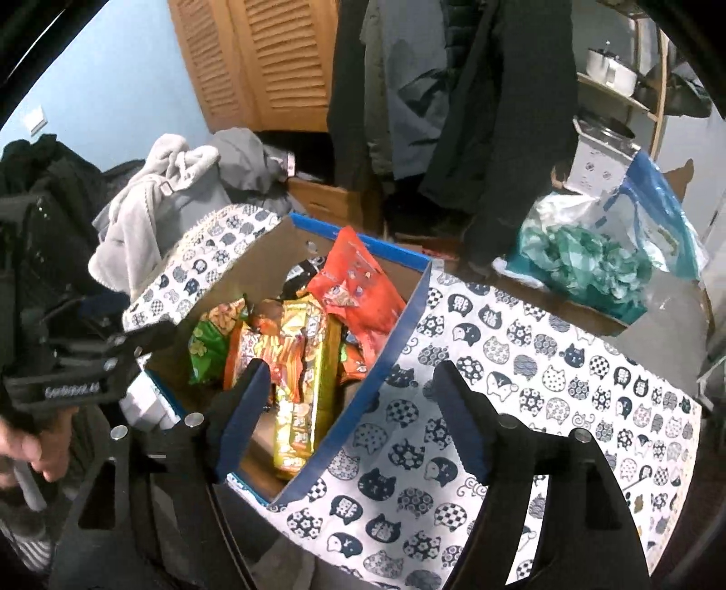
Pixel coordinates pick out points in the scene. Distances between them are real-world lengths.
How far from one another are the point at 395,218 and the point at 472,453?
2.925 feet

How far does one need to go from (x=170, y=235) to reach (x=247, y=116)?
567 mm

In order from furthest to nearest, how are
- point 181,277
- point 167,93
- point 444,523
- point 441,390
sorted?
1. point 167,93
2. point 181,277
3. point 444,523
4. point 441,390

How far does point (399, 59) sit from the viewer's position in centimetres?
38.9

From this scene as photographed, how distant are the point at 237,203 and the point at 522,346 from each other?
882mm

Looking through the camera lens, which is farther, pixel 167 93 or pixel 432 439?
pixel 167 93

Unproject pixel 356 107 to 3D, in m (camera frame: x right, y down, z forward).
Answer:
(0.011, -0.411, 0.519)

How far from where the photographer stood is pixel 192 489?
49 millimetres

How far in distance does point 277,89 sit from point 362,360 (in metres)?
0.806

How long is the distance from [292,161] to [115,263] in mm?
739

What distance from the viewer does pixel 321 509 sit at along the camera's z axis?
24.7cm

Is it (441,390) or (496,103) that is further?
(496,103)

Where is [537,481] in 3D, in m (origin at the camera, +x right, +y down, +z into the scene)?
(0.234, 0.236, 0.233)

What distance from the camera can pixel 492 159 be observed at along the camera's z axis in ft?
1.260

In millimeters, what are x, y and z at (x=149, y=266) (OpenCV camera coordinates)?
(-427, -59, 478)

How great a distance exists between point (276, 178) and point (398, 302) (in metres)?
0.767

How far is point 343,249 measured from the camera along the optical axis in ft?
0.957

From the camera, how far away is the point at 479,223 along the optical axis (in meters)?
0.451

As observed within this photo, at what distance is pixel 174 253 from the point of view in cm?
53.7

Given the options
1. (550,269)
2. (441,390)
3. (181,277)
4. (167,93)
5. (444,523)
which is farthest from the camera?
(167,93)

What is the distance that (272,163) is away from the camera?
0.834 m

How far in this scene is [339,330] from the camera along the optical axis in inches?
12.24

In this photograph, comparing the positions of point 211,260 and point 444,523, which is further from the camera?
point 211,260
